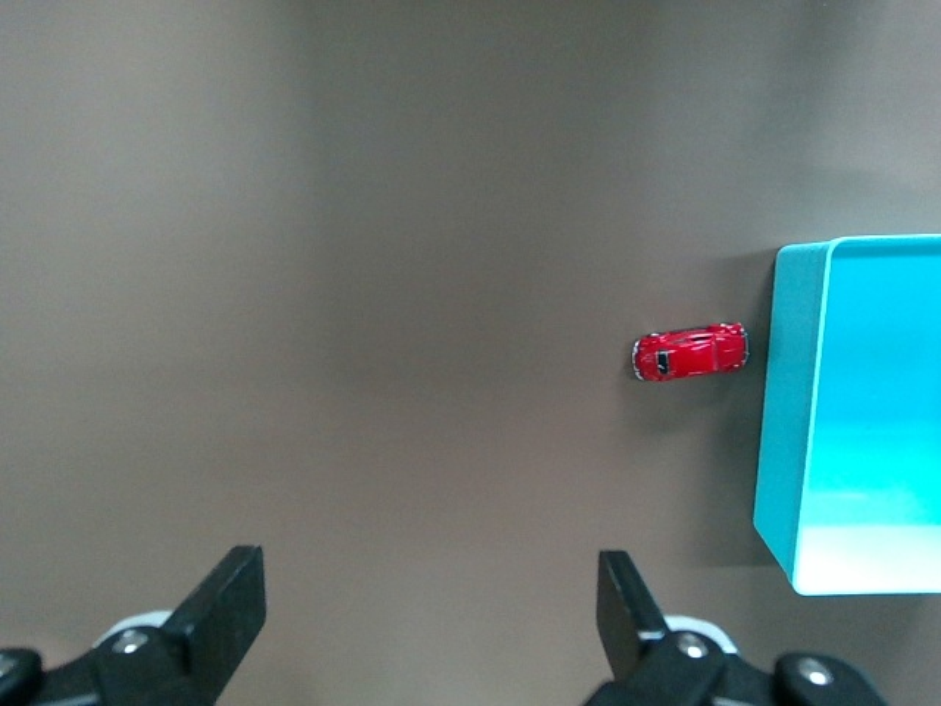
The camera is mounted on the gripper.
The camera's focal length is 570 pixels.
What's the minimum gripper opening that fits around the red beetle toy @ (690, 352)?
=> 1.6 inches
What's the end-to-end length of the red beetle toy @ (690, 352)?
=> 3.8 inches
